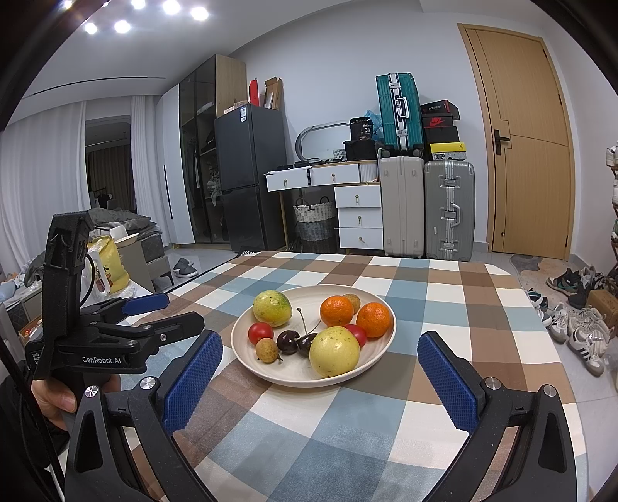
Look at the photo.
(1) Locate the dark cherry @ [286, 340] in 3D relative to the camera. Output x, y, z in cm, where the axes are x right, y down, z forward.
Solution: (-3.7, 7.9, 24.3)
